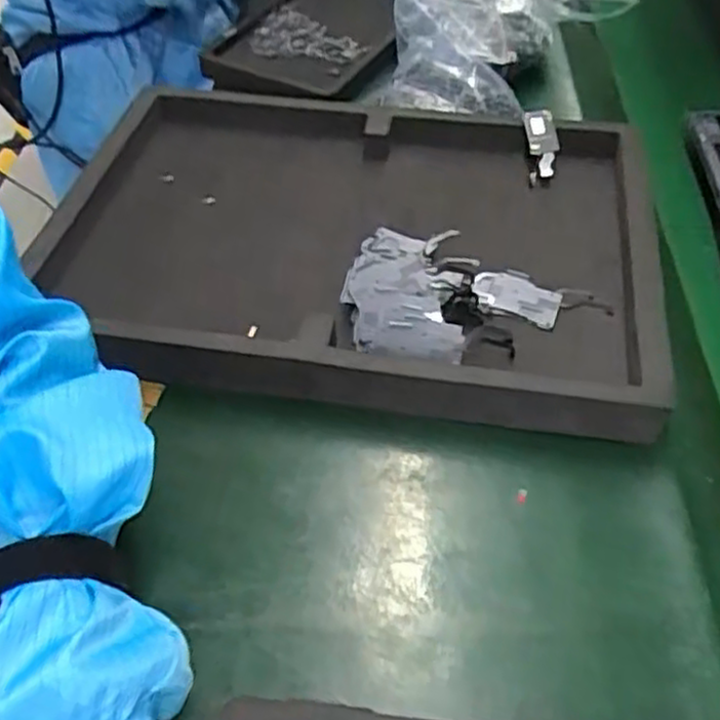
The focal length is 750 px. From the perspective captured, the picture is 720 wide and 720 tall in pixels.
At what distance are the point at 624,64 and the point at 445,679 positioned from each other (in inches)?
26.51

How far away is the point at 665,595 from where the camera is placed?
387mm

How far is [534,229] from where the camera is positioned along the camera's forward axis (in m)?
0.565

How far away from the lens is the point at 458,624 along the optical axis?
384 millimetres

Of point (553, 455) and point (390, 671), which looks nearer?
point (390, 671)

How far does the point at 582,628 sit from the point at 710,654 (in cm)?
6.1

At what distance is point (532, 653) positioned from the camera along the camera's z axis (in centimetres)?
37.4

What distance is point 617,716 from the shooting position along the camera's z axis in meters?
0.354

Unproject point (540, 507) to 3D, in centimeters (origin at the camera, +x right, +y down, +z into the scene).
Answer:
(10.2, 8.3, 42.6)

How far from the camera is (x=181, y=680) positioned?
30.9 centimetres

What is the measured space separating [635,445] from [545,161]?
258mm

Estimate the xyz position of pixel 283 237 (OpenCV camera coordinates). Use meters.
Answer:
(-0.058, -0.092, 0.566)

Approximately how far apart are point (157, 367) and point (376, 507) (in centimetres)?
16.6

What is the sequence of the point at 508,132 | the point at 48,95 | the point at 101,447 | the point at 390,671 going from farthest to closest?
1. the point at 48,95
2. the point at 508,132
3. the point at 390,671
4. the point at 101,447

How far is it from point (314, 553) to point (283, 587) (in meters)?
0.024

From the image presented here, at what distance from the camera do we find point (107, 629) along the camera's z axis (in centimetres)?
29.3

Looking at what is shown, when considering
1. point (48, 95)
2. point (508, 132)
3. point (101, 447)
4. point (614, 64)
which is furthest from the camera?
point (48, 95)

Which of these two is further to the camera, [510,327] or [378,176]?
[378,176]

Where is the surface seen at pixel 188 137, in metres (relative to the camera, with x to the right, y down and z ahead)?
(-0.149, -0.193, 0.653)

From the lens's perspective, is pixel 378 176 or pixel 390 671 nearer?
pixel 390 671

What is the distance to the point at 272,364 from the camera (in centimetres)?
45.7

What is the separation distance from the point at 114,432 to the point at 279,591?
125 mm

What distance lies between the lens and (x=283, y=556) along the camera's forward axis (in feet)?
1.339
